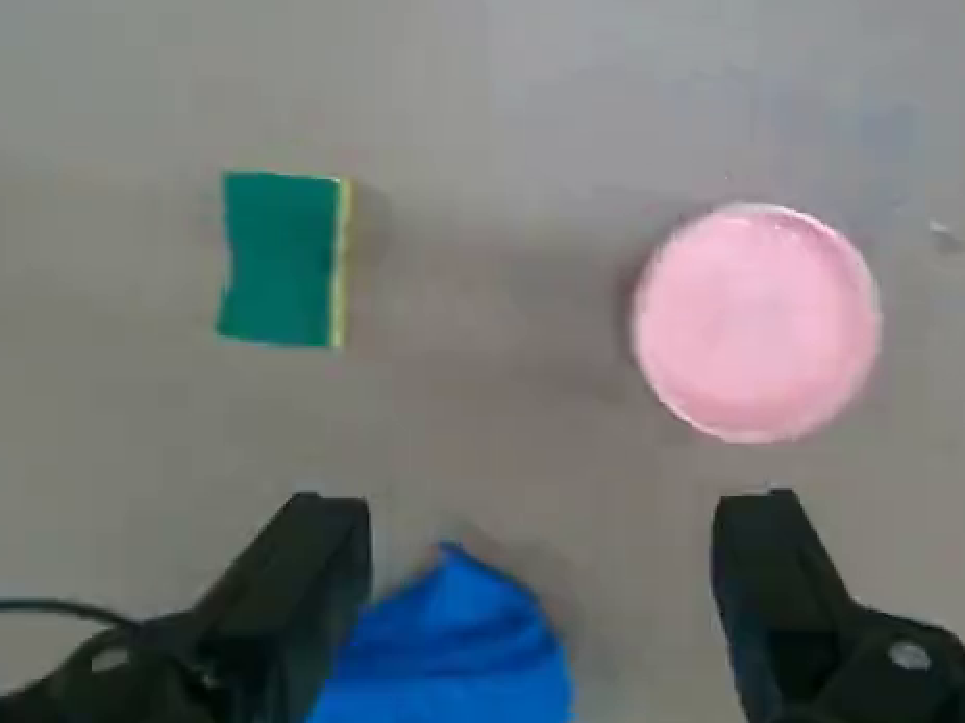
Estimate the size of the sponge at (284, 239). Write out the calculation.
True size ≈ 10.0 cm
Edges: (279, 345), (288, 176)
Size in pixels = √((288 − 279)² + (345 − 176)²) = 169 px
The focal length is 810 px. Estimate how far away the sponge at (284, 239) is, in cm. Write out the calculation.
Distance = focal length × true size ÷ size in pixels = 810 × 10.0 ÷ 169 = 47.9 cm
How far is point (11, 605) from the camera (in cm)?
52.7
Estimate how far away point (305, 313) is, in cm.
47.5
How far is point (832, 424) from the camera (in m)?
0.514
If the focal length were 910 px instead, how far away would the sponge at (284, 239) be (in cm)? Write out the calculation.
Distance = focal length × true size ÷ size in pixels = 910 × 10.0 ÷ 169 = 53.8 cm
